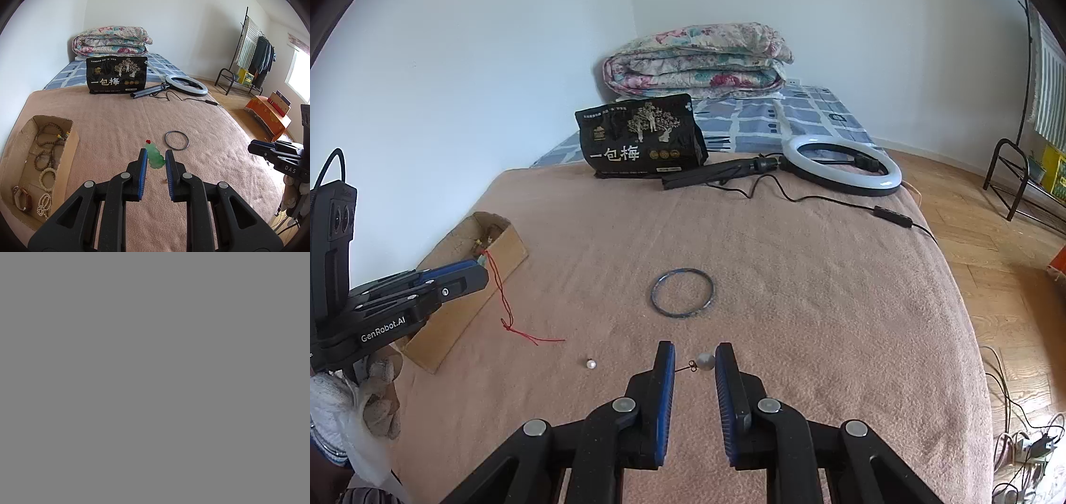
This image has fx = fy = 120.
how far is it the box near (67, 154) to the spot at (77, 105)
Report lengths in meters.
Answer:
Approximately 0.237 m.
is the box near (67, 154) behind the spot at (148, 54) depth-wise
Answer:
No.
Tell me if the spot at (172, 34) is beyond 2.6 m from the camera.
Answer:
No.
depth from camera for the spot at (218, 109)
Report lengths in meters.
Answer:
Approximately 0.520 m.
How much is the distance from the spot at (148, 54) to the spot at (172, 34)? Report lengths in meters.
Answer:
Approximately 0.479 m.
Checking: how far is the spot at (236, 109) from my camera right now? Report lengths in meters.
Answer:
Approximately 1.358 m.
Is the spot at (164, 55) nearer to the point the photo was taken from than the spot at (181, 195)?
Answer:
No.
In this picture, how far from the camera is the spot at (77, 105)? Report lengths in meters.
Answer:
Approximately 0.361 m.
